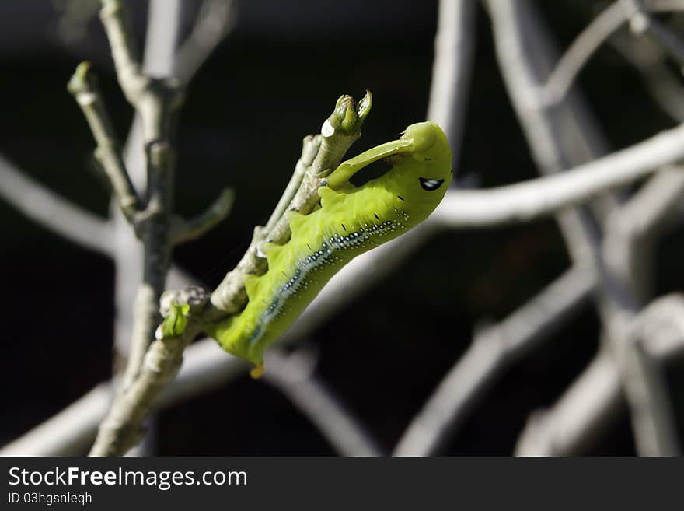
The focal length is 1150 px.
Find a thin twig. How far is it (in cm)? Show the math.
Position in the image: (206, 311)
Edges: (97, 454), (368, 96)
Size in pixels = sqrt((368 - 97)^2 + (454 - 96)^2) = 449 px
Actual size: about 8.8 cm
Depth = focal length * actual size / size in pixels = 1150 * 8.8 / 449 = 22.5 cm
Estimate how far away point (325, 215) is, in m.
0.235
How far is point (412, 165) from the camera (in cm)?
22.5
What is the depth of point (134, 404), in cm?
23.6
